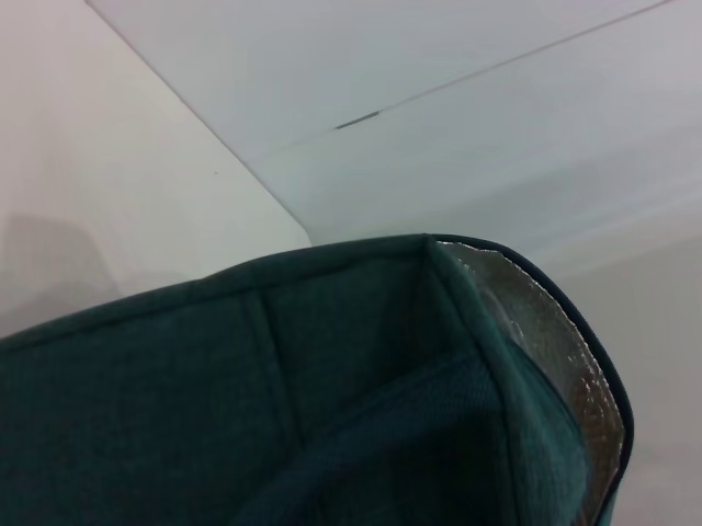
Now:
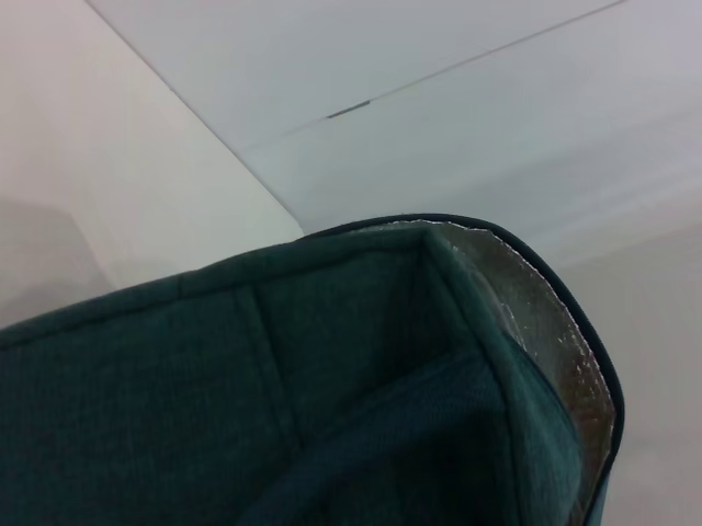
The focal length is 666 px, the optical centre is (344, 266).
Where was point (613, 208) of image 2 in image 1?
[617, 220]
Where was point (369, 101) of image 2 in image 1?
[377, 112]
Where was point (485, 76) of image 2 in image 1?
[492, 88]
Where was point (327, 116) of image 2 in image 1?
[335, 127]
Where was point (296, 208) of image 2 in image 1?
[302, 217]
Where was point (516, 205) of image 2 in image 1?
[520, 216]
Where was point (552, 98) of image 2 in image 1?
[558, 110]
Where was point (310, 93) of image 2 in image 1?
[319, 104]
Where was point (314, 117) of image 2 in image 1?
[322, 128]
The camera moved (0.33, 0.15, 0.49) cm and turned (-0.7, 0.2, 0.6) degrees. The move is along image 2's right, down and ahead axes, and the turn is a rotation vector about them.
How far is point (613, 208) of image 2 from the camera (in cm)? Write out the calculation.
Match in image 1: (617, 220)
Lens distortion: small
Corrected for the turn = (617, 220) rotated by (0.7, -0.2, -0.6) degrees = (614, 209)
Parallax in x = 614 − 613 = 1 px, too small to triangulate
Estimated depth ≈ 119.2 cm
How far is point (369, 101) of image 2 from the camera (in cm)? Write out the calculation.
Match in image 1: (377, 112)
Lens distortion: small
Corrected for the turn = (377, 112) rotated by (0.7, -0.2, -0.6) degrees = (373, 103)
Parallax in x = 373 − 369 = 4 px, too small to triangulate
Estimated depth ≈ 64.4 cm
